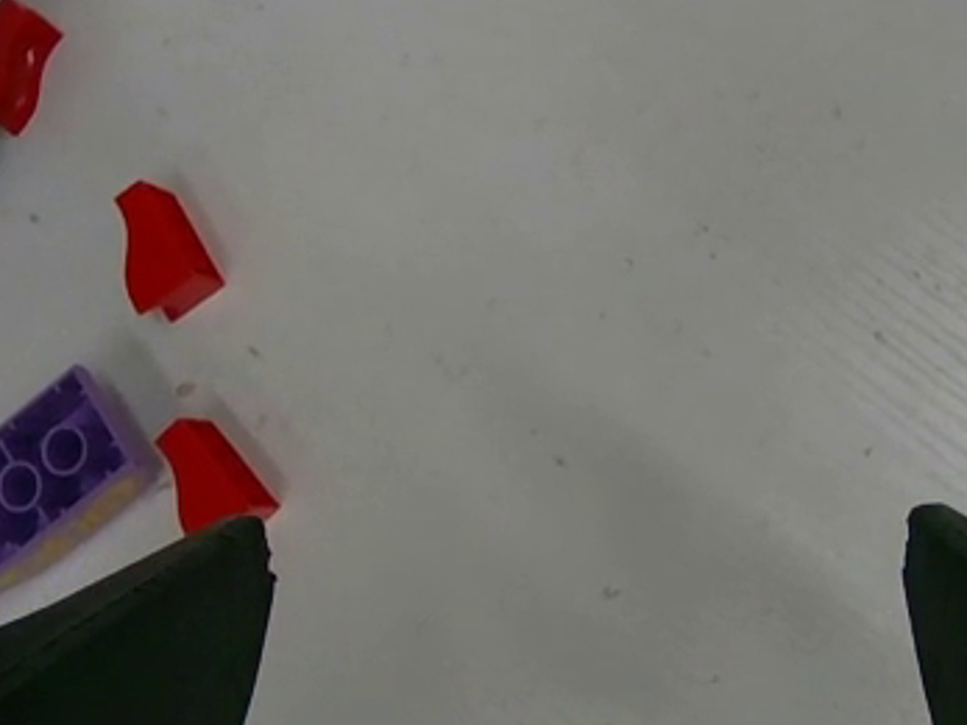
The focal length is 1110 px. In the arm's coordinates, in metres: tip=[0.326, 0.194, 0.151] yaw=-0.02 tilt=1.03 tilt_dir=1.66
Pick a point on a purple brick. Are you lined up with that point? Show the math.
Purple brick: pixel (71, 461)
Spot straight below the gripper: (693, 545)
Offset right in the picture ≈ -0.159 m
Offset up in the picture ≈ 0.023 m
Picture right, in the arm's axes = (cos(yaw), sin(yaw)) = (cos(-0.02), sin(-0.02)) = (1.000, -0.020)
Picture up, in the arm's axes = (-sin(yaw), cos(yaw)) = (0.020, 1.000)
Move = offset right * picture right + offset up * picture up = -0.159 * (1.000, -0.020) + 0.023 * (0.020, 1.000) = (-0.159, 0.026) m
Target = tip + move = (0.326, 0.194) + (-0.159, 0.026) = (0.167, 0.220) m
Distance to move = sqrt((-0.159)^2 + 0.026^2) = 0.161 m
Lined up (within 0.02 m)? 0.161 >= 0.02, so no
